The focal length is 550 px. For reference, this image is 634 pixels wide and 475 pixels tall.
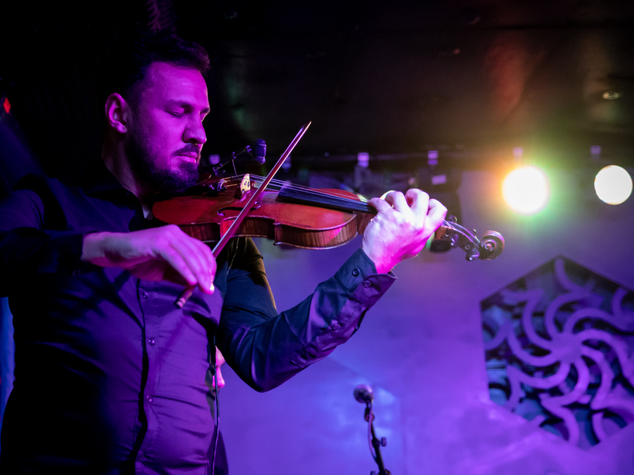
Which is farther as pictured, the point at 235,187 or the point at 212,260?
the point at 235,187

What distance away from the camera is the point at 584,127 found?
5.21 m

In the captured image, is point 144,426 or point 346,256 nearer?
point 144,426

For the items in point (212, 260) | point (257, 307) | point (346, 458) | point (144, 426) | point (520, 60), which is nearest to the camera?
point (212, 260)

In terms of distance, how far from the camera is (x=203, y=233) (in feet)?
5.58

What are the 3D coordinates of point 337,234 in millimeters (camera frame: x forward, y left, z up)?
(1734, -63, 11)

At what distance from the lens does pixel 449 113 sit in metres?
4.86

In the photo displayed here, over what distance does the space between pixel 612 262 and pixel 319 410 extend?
3.16m

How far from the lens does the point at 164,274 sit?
102cm

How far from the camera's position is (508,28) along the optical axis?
3.71 meters

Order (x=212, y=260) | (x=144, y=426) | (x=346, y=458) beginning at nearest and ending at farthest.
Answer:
(x=212, y=260) → (x=144, y=426) → (x=346, y=458)

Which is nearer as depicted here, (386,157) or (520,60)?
(520,60)

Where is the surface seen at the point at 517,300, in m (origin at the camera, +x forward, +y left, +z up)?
(5.43, -1.93, -0.61)

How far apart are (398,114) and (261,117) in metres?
1.18

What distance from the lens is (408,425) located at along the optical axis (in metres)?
5.05

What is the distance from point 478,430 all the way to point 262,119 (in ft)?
11.1

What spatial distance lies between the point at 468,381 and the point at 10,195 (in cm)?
460

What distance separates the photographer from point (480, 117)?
16.4ft

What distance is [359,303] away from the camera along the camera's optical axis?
143cm

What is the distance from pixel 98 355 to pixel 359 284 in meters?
0.65

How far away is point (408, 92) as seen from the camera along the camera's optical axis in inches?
176

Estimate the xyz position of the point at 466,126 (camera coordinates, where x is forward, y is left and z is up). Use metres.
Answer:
(5.15, -1.37, 1.02)

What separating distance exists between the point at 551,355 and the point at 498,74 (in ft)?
8.60
